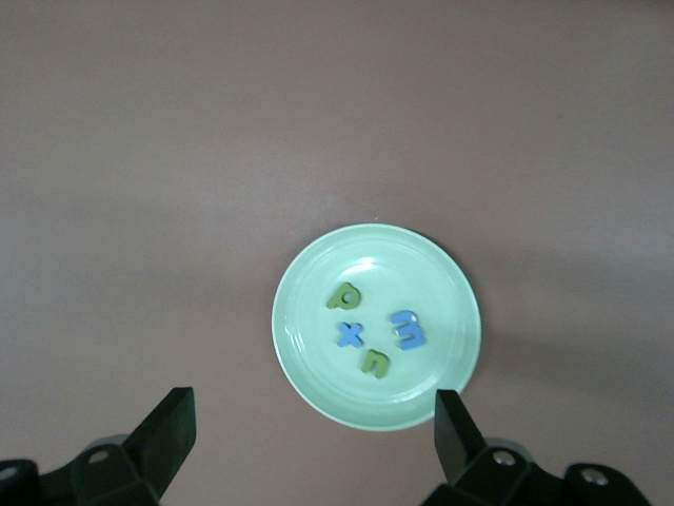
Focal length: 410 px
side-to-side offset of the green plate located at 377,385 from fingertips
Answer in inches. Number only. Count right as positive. 1.9
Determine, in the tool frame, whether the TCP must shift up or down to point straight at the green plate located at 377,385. down
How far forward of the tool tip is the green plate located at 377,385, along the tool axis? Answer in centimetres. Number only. 24.0
